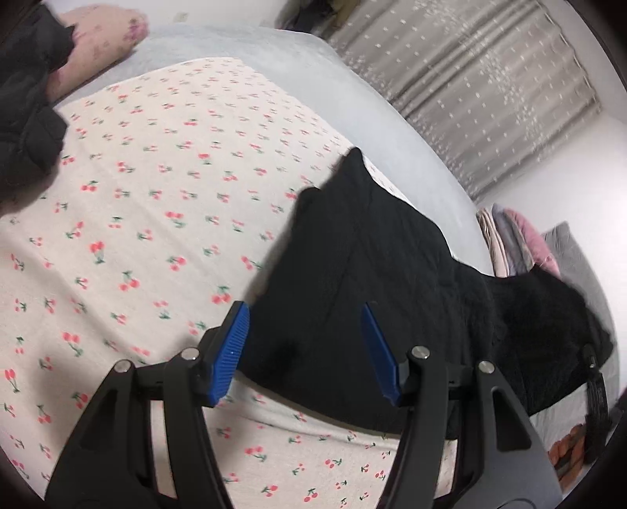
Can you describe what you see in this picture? My open gripper with blue pads is over a bed with a cherry-print cover, where a black cloth item is spread out, with pillows, folded fabrics and a patterned grey curtain in the background.
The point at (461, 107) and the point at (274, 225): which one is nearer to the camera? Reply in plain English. Of the point at (274, 225) and the point at (461, 107), the one nearer the lens is the point at (274, 225).
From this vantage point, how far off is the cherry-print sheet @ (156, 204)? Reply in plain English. The cherry-print sheet @ (156, 204) appears at a camera distance of 17.5 centimeters.
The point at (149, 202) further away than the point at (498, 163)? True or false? false
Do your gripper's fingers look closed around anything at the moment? No, my gripper's fingers are spread open and aren't closed around anything.
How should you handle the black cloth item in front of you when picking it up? Pinch an edge and lift gently.
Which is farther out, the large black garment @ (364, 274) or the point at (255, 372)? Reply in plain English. Of the two, the large black garment @ (364, 274) and the point at (255, 372), the farther is the large black garment @ (364, 274).
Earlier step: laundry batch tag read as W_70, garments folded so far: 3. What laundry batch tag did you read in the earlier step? The laundry batch tag was W_70.
